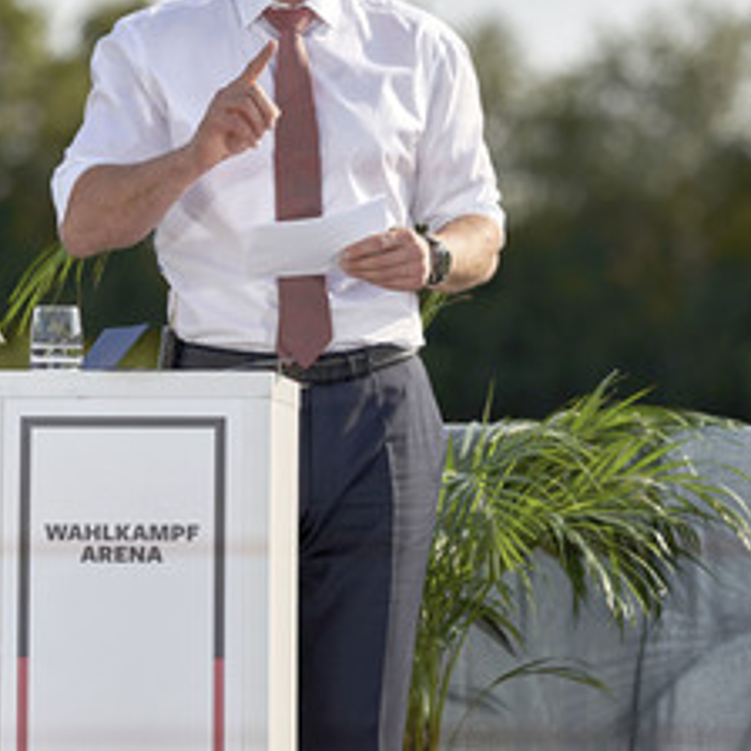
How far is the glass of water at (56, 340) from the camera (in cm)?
745.0
